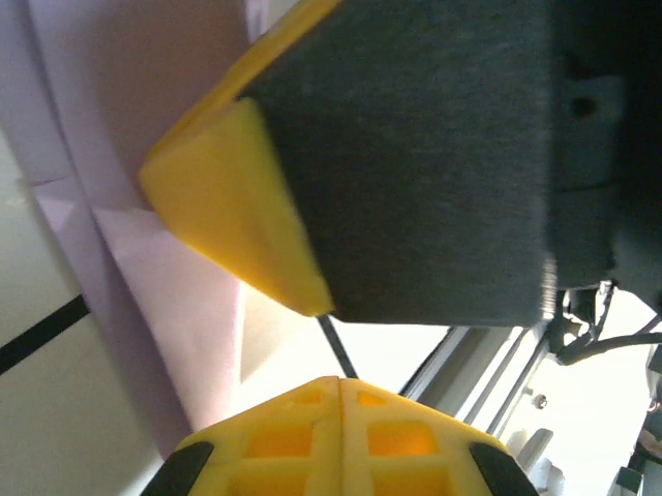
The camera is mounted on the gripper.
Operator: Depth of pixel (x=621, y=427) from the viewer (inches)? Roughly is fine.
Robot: 21 inches
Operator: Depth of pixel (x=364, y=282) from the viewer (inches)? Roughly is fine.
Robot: 2 inches
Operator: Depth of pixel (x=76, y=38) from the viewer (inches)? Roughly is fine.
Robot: 3 inches
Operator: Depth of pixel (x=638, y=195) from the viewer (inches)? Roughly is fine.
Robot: 2 inches
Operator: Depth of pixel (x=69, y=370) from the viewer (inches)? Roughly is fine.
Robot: 3 inches
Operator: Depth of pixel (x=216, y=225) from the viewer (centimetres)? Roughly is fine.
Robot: 6 centimetres
